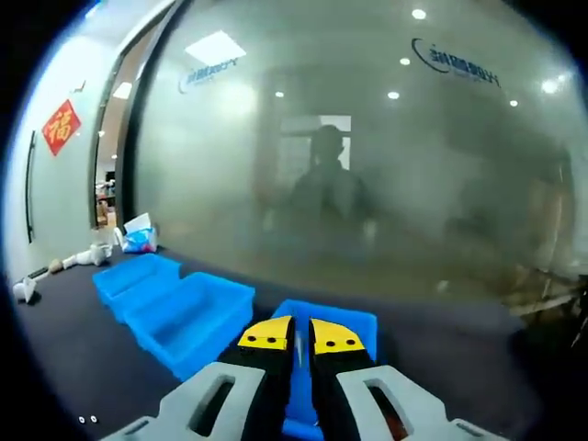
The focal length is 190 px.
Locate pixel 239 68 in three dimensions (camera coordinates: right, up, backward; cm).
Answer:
(-15.6, 38.8, -34.0)

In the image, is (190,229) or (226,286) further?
(190,229)

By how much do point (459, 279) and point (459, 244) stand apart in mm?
78

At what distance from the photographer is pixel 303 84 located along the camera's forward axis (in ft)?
1.027

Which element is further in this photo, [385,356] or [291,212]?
[291,212]

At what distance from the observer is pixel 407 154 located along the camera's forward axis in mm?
290

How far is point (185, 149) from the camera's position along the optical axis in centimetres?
42.7

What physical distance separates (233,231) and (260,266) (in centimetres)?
10.0

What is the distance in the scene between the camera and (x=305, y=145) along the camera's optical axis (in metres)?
0.340

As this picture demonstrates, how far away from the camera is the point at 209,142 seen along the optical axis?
40.0 cm

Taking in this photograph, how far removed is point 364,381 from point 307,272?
34.7 cm

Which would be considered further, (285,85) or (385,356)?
(285,85)

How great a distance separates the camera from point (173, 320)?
8.40 inches

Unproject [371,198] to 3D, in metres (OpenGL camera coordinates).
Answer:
(0.120, 0.049, -0.326)

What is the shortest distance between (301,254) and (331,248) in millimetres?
61

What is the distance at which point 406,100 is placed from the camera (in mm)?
265

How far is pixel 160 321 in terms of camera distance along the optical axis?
7.57 inches
